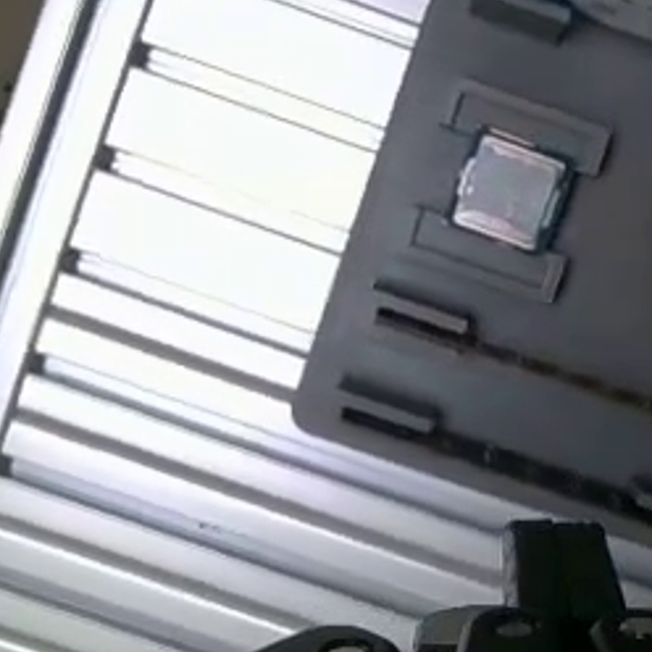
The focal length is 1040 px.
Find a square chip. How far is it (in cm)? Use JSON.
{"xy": [511, 193], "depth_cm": 35.6}
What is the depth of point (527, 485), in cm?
36.9
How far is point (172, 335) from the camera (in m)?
0.376
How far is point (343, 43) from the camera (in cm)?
37.2
